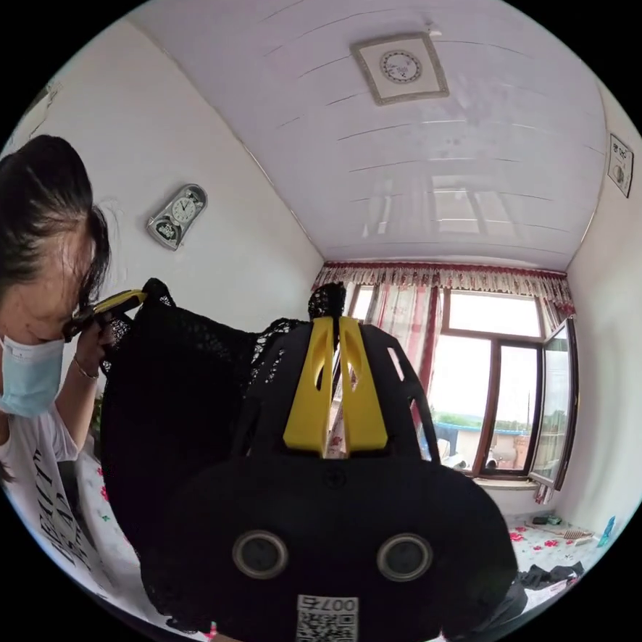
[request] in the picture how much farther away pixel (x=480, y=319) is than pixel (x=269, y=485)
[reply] 186 centimeters.
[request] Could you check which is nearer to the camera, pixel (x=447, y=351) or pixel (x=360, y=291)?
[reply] Pixel (x=447, y=351).
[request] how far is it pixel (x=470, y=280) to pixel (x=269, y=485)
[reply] 257 centimeters.
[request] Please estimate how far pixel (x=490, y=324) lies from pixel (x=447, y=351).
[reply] 61 centimeters.
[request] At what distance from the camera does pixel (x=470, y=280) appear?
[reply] 191 centimeters.
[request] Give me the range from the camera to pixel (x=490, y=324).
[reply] 181 centimeters.
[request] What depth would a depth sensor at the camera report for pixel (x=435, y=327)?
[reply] 202 centimeters.
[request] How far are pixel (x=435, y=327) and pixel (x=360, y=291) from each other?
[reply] 117 centimeters.
